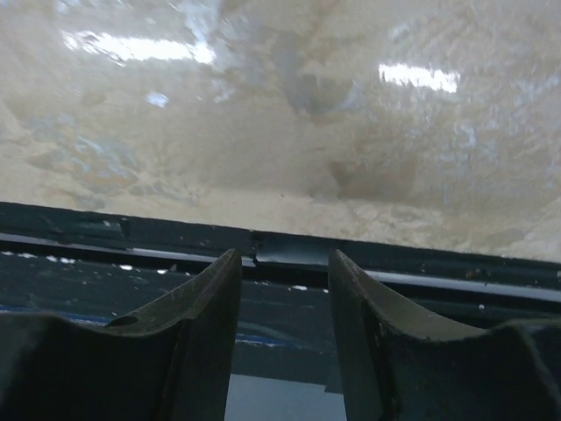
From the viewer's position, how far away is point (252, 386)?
0.303m

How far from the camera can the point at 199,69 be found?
0.479ft

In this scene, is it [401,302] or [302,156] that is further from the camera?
[302,156]

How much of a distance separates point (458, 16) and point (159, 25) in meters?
0.115

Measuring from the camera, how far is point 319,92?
148mm

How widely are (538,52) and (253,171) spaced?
0.419 ft

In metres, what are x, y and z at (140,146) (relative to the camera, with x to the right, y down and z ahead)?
(-0.073, -0.034, 0.172)

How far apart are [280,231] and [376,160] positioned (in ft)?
0.217

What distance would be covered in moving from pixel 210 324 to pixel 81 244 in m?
0.178

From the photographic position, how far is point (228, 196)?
0.607 feet

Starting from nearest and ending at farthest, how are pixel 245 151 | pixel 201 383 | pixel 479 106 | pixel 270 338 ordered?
pixel 201 383
pixel 479 106
pixel 245 151
pixel 270 338

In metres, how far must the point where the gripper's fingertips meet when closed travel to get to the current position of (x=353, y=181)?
0.054

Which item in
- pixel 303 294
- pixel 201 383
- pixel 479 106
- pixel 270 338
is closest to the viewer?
pixel 201 383

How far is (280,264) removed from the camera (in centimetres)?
21.9

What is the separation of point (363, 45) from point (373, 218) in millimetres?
87

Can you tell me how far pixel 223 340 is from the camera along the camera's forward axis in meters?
0.105

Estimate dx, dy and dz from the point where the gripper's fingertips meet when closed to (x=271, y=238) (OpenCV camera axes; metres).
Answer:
(-0.008, -0.005, 0.055)

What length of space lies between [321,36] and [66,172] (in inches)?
5.91

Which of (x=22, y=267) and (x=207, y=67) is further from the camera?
(x=22, y=267)

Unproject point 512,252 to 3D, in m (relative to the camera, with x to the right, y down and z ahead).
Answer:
(0.125, 0.020, 0.190)

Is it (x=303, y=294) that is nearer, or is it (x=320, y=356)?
(x=303, y=294)

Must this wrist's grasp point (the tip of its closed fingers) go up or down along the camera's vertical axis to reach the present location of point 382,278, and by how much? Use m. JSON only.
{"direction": "down", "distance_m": 0.022}

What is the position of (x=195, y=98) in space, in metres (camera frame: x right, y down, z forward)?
(-0.041, -0.052, 0.154)

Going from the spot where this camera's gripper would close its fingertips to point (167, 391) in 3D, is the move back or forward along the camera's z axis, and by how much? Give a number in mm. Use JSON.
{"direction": "back", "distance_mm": 88}

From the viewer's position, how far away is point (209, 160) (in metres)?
0.173

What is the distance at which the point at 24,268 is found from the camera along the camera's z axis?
23.3cm

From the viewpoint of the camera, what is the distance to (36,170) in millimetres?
186
